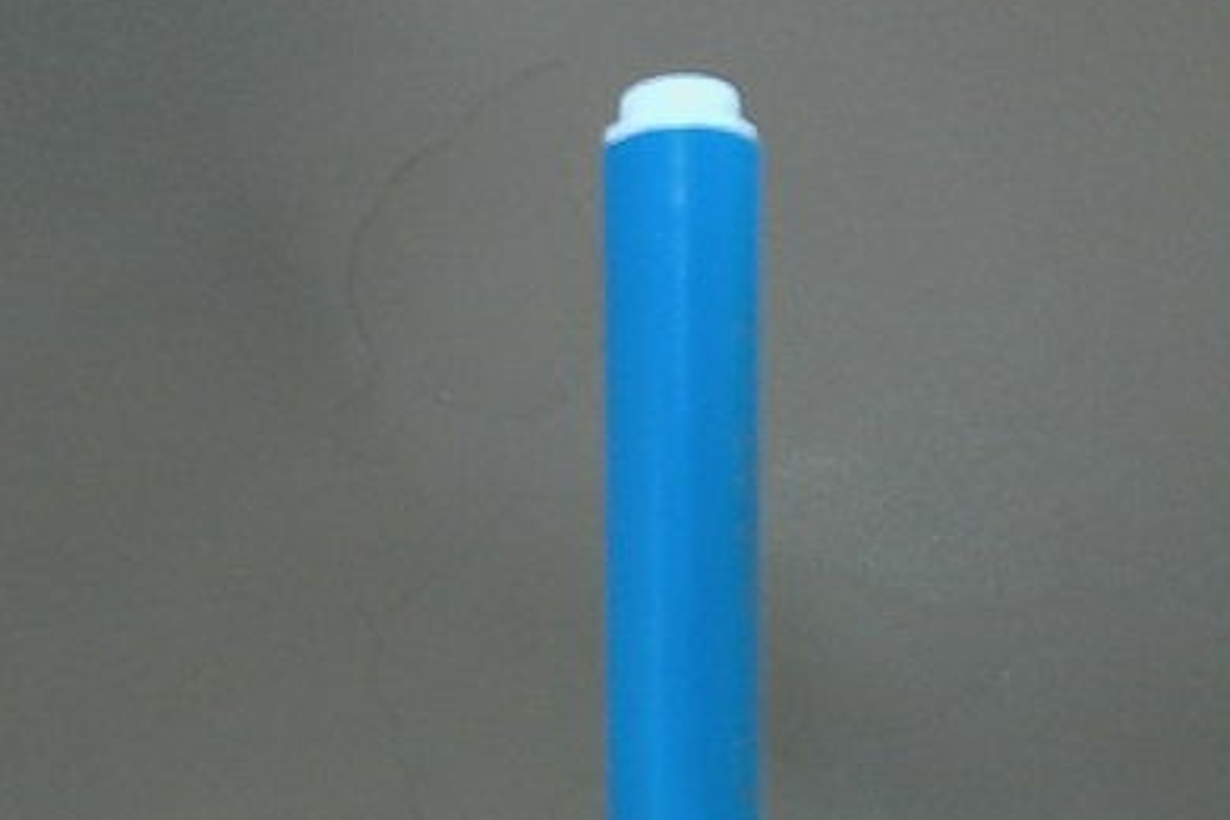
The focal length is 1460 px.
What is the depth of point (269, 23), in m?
0.334
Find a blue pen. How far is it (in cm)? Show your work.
Location: (676, 146)
Opposite edges: (610, 659), (755, 659)
Size in pixels = 755 − 610 = 145 px
Actual size ≈ 1.2 cm
Distance from the camera = focal length × actual size ÷ size in pixels = 1460 × 1.2 ÷ 145 = 12.1 cm
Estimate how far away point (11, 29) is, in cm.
33.3
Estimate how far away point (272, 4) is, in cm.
33.3
